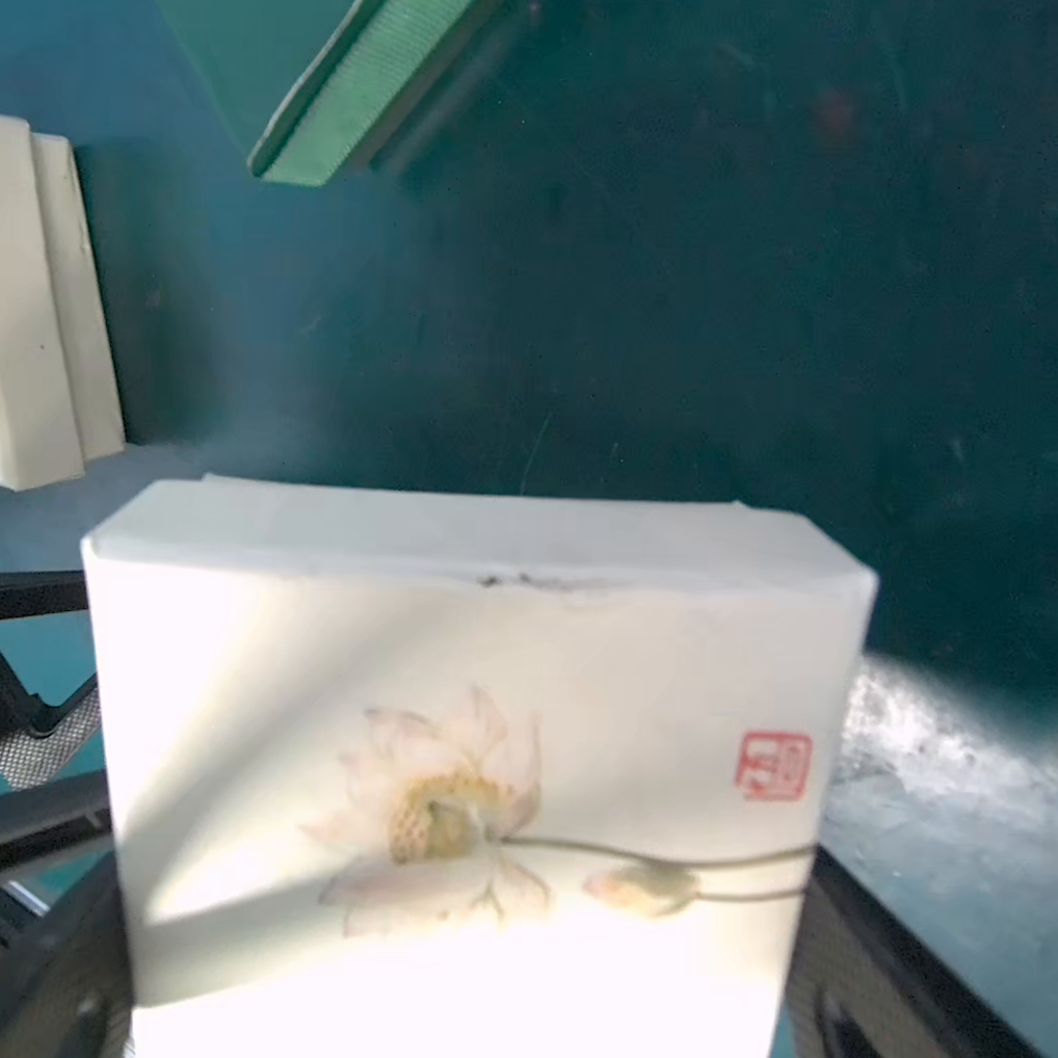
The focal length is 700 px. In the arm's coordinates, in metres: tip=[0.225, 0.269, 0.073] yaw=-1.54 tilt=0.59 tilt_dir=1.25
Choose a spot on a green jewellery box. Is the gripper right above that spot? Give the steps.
Green jewellery box: pixel (321, 7)
Spot straight below the gripper: (443, 911)
Gap right in the picture ≈ -0.039 m
Gap up in the picture ≈ 0.115 m
Picture right, in the arm's axes = (cos(yaw), sin(yaw)) = (cos(-1.54), sin(-1.54)) = (0.031, -1.000)
Picture up, in the arm's axes = (-sin(yaw), cos(yaw)) = (1.000, 0.031)
Move = gap right * picture right + gap up * picture up = -0.039 * (0.031, -1.000) + 0.115 * (1.000, 0.031) = (0.114, 0.043) m
New position = tip + move = (0.225, 0.269) + (0.114, 0.043) = (0.339, 0.312) m
Distance to move = sqrt(0.114^2 + 0.043^2) = 0.122 m
Lined up (within 0.02 m)? 0.122 >= 0.02, so no
